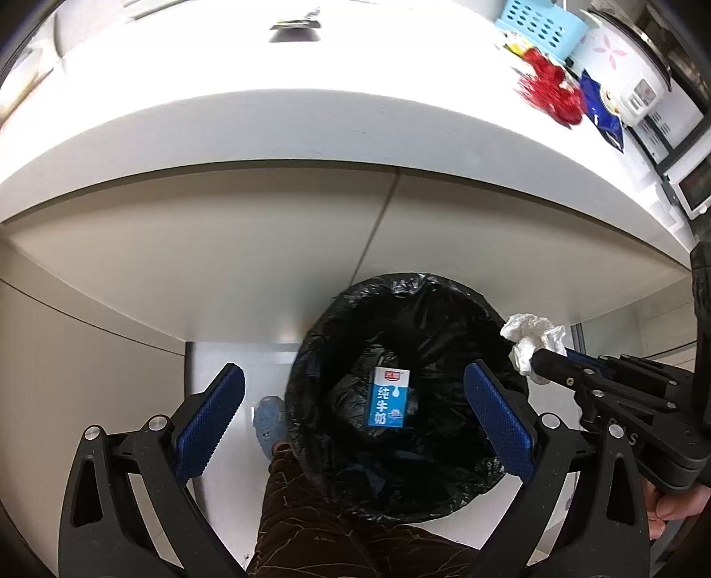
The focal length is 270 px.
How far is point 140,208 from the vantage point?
0.144m

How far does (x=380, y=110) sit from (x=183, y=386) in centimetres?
84.6

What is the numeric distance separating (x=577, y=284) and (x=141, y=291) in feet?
2.309

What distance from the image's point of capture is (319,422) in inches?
10.87

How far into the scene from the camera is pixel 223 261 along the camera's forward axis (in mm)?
241

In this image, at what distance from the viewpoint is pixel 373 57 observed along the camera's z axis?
0.299 feet

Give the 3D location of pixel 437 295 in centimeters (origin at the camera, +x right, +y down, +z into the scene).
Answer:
(9.7, 0.4, 30.6)

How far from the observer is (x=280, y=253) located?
0.236m

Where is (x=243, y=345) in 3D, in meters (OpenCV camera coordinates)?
(-0.358, 0.175, 0.834)

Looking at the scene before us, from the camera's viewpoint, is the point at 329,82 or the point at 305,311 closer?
the point at 329,82

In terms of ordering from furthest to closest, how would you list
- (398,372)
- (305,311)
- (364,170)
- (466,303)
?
1. (398,372)
2. (305,311)
3. (466,303)
4. (364,170)

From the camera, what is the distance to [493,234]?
0.215 metres

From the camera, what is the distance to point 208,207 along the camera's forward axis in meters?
0.161

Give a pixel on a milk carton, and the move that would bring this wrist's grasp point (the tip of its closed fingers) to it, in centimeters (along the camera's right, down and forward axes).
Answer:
[388, 397], offset (6.2, 15.1, 32.7)

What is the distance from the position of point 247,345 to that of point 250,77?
0.861 m

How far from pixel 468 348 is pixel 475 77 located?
0.323m

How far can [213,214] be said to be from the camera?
16.9 cm

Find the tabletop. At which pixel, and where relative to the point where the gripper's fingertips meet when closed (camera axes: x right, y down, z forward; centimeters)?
(311, 129), offset (-1.6, -9.9, -3.7)

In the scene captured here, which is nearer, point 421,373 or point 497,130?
point 497,130
